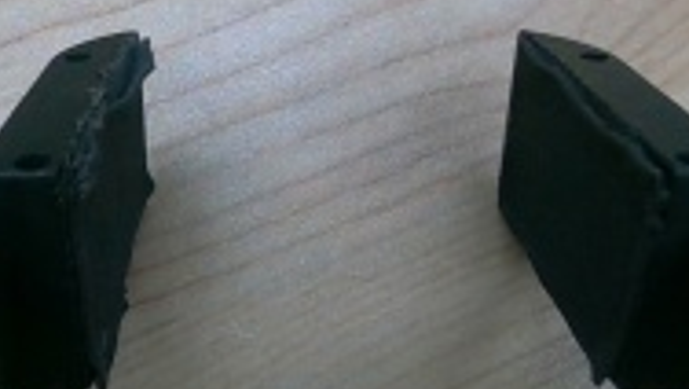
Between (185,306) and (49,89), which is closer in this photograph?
(49,89)

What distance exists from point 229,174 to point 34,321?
1.60 inches

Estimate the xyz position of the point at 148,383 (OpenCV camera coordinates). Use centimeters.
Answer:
(-2.4, 2.3, 9.9)

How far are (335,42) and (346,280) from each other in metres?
0.036

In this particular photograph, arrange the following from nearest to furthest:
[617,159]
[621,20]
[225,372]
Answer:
[617,159]
[225,372]
[621,20]

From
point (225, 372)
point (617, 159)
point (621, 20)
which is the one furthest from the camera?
point (621, 20)

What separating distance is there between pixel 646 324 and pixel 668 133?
0.059 feet

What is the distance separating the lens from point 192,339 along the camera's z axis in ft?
0.332

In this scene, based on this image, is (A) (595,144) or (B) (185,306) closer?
(A) (595,144)

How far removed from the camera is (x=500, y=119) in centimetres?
11.6

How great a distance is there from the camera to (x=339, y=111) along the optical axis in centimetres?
11.4

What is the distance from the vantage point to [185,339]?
101mm

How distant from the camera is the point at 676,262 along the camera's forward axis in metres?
0.075

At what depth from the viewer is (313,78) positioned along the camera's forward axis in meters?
0.115

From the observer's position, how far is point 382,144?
11.3 centimetres

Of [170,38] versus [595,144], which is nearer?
[595,144]

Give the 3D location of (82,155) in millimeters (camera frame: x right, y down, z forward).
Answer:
(-25, -4, 74)

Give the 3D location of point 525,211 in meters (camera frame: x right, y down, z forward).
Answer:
(0.022, 0.002, 0.101)

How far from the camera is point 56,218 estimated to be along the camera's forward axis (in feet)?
0.227

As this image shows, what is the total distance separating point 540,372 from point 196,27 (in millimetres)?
67

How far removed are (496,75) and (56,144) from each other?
68 mm

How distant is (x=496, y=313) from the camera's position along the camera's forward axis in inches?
4.18
